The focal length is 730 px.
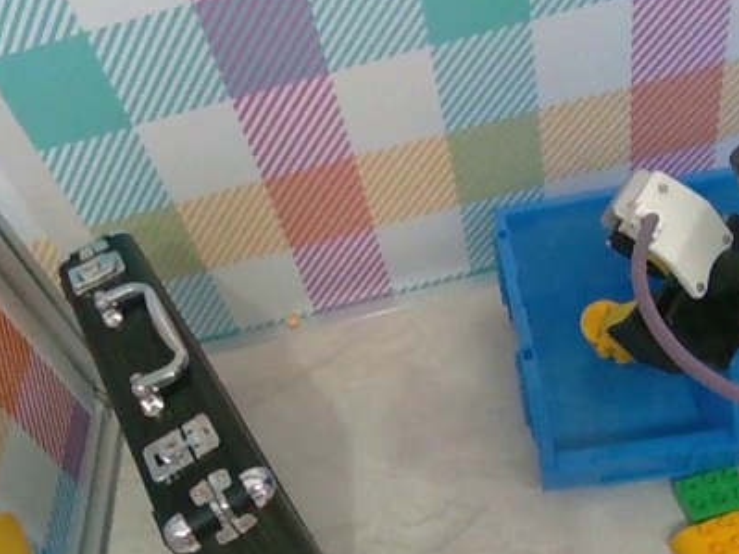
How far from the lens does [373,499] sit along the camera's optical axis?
61.0 cm

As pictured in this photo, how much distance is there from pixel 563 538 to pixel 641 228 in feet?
0.831

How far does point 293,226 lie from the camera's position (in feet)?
2.370

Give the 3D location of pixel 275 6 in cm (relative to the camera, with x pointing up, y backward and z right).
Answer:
(21.3, -57.4, -7.4)

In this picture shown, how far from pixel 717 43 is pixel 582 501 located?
1.376 feet

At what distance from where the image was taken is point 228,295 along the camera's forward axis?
77.1 cm

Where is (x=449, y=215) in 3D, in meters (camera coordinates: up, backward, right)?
(0.062, -0.736, 0.081)

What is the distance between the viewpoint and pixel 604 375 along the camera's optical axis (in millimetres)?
641

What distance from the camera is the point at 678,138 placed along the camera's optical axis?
706mm

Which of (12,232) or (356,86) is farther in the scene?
(12,232)

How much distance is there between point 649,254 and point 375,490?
304 mm

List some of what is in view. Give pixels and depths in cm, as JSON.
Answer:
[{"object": "black case", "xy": [202, 462], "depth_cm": 40.9}]

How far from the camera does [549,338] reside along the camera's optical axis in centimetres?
68.2

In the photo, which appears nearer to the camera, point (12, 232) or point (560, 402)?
point (560, 402)

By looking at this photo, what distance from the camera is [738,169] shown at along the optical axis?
38.6cm

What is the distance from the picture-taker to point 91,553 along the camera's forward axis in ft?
2.175

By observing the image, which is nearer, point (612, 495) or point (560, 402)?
point (612, 495)

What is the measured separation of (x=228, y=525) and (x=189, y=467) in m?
0.040
